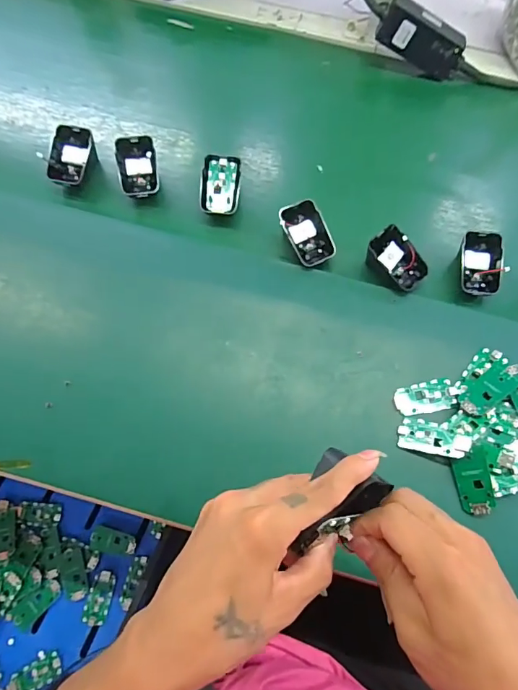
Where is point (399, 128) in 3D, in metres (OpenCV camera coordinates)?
(0.217, -0.328, 0.686)

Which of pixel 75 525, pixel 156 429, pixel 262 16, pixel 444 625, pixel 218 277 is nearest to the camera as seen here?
pixel 444 625

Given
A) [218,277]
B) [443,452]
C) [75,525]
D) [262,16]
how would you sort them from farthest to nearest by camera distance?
[262,16] → [75,525] → [218,277] → [443,452]

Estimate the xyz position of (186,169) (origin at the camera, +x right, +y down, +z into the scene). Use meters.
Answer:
(-0.090, -0.219, 0.580)

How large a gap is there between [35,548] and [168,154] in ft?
1.793

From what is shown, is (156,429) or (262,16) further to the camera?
(262,16)

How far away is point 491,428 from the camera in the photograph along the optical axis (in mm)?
406

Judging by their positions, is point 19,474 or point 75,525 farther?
point 75,525

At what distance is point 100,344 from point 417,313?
1.120 ft

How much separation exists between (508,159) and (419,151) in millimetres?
253

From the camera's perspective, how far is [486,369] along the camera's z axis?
1.429 feet

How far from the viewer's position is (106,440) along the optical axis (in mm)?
436

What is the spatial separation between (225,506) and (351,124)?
65.1 cm

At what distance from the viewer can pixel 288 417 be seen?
0.433 m

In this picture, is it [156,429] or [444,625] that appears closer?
[444,625]

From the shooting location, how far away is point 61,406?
0.443 metres

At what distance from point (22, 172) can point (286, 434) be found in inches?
18.91

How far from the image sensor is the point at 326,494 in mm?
233

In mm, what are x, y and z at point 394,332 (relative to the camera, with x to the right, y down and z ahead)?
(145, -13, 463)

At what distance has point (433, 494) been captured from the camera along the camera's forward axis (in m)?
0.396

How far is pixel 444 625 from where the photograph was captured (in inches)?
8.06

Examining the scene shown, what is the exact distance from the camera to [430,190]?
703mm

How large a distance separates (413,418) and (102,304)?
0.348m
